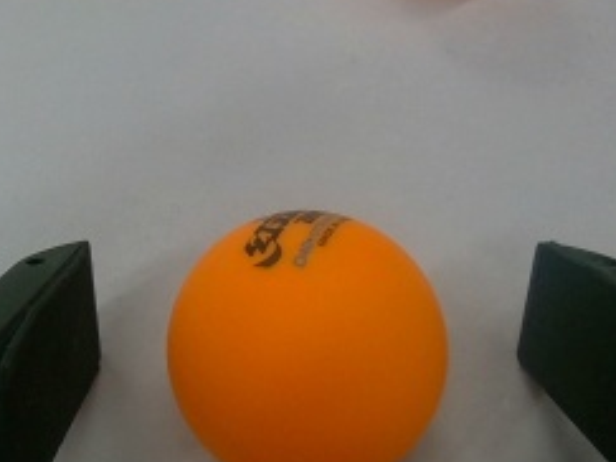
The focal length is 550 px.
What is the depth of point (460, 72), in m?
0.133
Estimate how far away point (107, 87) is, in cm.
13.2
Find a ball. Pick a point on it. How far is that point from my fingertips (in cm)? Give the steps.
Where the fingertips would meet: at (303, 298), depth ≈ 11.2 cm
Ball: at (308, 351), depth ≈ 6.4 cm
Ahead = object depth − fingertip depth = 6.4 − 11.2 = -4.8 cm
Right of the fingertips ≈ -0.4 cm
Down from the fingertips ≈ 0.3 cm
Distance = √(ahead² + right² + down²) = √((-4.8)² + (-0.4)² + 0.3²) = 4.8 cm
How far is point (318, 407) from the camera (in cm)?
6.5
